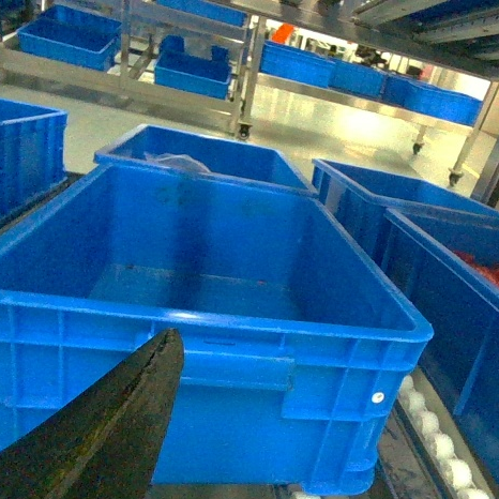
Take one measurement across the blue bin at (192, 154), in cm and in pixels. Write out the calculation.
Actual span ≈ 34.3 cm
Edge pixels: (114, 142), (298, 171)
Span in pixels = √((298 - 114)² + (171 - 142)²) = 186 px
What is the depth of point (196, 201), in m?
0.66
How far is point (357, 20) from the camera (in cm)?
91.3
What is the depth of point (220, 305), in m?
0.63
